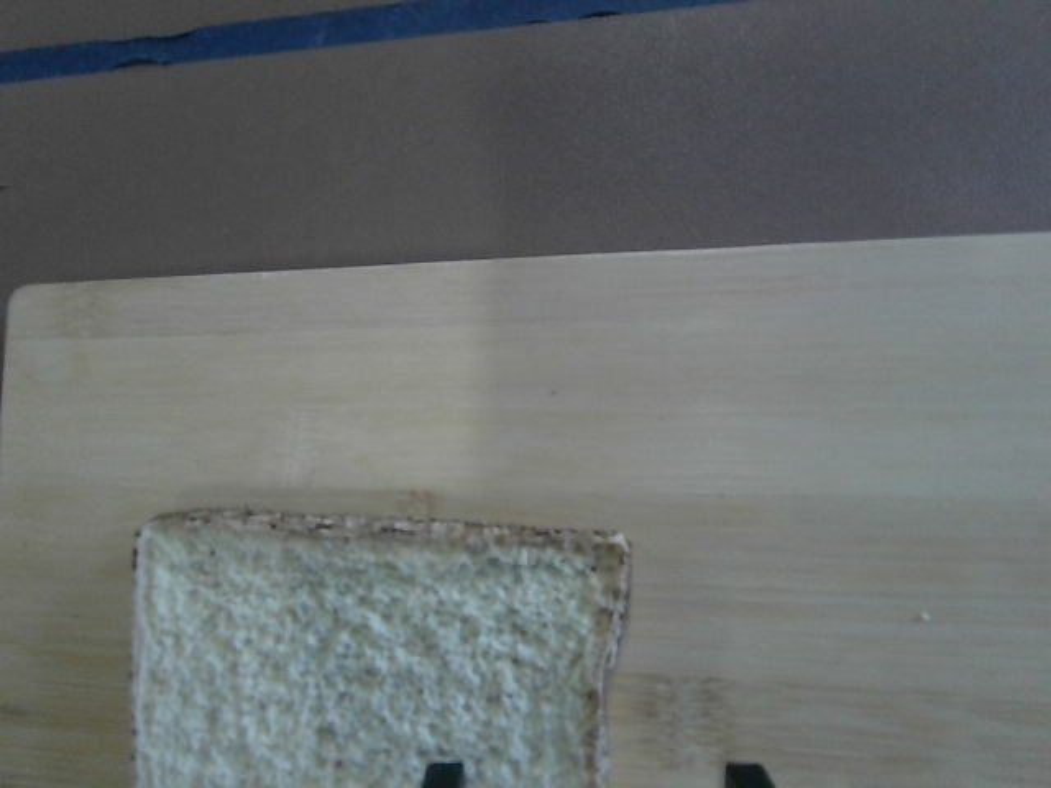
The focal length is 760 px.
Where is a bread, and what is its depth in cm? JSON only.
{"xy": [345, 652], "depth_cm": 17.2}
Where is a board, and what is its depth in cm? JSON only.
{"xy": [808, 427], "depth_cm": 16.4}
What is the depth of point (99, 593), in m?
0.19
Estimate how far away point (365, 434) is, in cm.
18.2
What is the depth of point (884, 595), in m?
0.16
